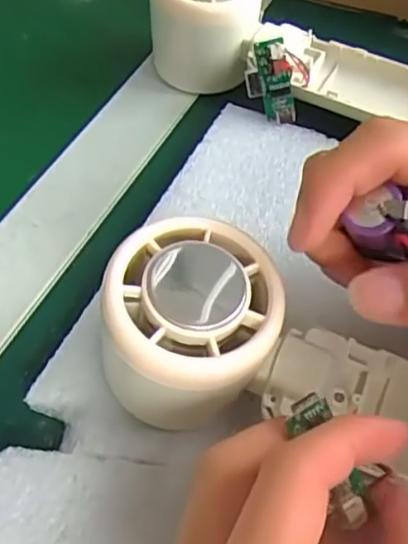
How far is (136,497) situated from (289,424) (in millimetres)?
63

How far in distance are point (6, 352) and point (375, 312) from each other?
0.15 meters

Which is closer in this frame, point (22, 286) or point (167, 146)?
point (22, 286)

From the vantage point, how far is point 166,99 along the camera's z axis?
34.1 cm

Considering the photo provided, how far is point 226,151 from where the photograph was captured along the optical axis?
303mm

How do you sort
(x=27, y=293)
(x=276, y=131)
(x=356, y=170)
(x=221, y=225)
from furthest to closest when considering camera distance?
1. (x=276, y=131)
2. (x=27, y=293)
3. (x=221, y=225)
4. (x=356, y=170)

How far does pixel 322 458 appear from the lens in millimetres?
161

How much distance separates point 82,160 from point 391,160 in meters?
0.18

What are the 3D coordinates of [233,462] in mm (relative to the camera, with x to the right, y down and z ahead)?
(8, 51, 174)

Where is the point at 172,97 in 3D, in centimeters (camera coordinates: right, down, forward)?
(-1.7, -9.4, 34.2)

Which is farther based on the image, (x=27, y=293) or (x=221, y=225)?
(x=27, y=293)

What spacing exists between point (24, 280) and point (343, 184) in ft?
0.52

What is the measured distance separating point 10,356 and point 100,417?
51 mm

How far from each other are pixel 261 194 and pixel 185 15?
3.81 inches

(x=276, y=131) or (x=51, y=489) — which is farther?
(x=276, y=131)

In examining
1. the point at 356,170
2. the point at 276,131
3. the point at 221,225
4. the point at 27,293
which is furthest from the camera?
the point at 276,131

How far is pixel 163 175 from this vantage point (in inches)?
11.92

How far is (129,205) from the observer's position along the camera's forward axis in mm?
298

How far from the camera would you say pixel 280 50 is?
0.962 ft

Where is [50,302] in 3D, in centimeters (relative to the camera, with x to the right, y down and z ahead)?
(-6.3, 1.2, 26.9)

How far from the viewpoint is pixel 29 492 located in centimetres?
21.4

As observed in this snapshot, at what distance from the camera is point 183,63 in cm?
33.0

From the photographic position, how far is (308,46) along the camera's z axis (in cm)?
33.3
